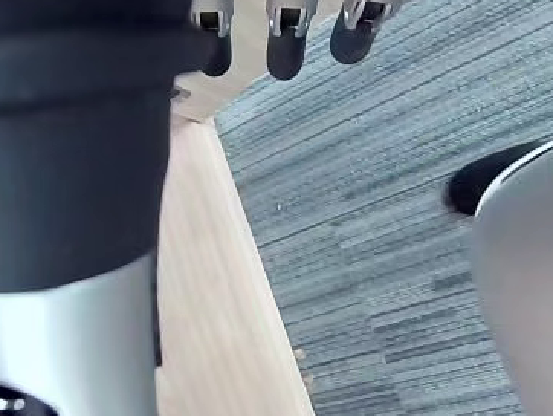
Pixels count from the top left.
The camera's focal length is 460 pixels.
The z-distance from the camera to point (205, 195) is 64 cm.
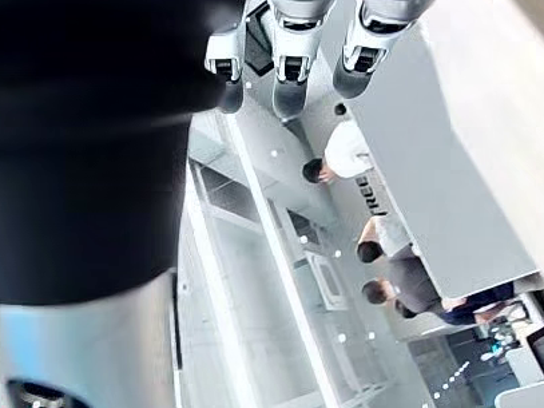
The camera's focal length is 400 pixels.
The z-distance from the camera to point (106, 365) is 7 cm.
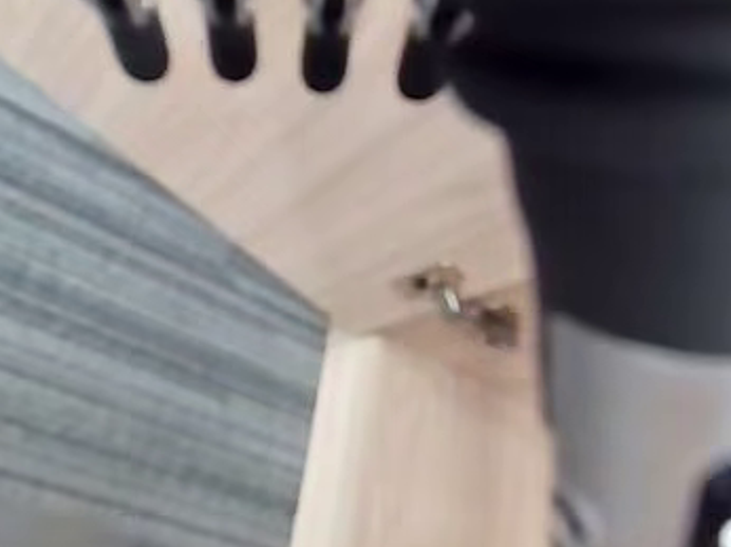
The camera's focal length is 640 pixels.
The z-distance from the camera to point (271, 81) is 36 cm.
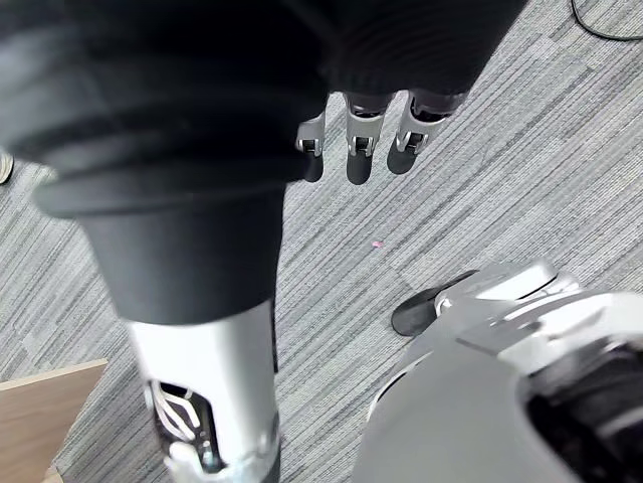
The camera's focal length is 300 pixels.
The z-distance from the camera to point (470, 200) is 57 cm.
